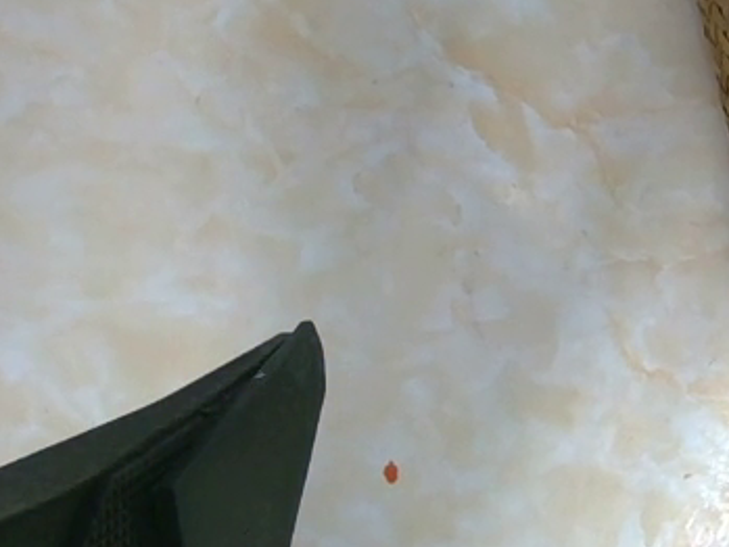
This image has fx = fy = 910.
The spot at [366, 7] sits 29.0cm from the camera.
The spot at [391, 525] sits 31.3cm from the camera.
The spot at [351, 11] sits 29.1cm from the camera.
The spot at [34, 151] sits 30.6cm from the camera.
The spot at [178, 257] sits 30.7cm from the camera.
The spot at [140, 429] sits 10.8cm from the camera.
